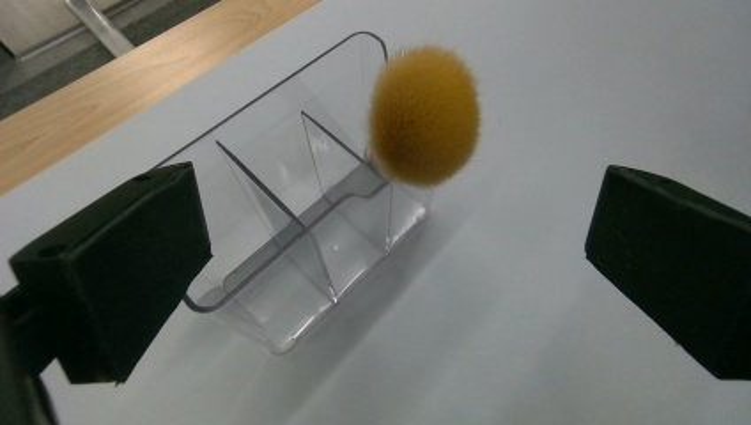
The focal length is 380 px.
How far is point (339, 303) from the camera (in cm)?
21.9
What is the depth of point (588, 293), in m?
0.219
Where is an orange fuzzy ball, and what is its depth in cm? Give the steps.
Position in the image: (425, 115)
Edge pixels: (369, 116), (479, 116)
Size in pixels = 479 - 369 = 110 px
Physical size ≈ 2.6 cm
Distance = focal length * physical size / size in pixels = 380 * 2.6 / 110 = 9.0 cm
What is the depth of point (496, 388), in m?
0.197
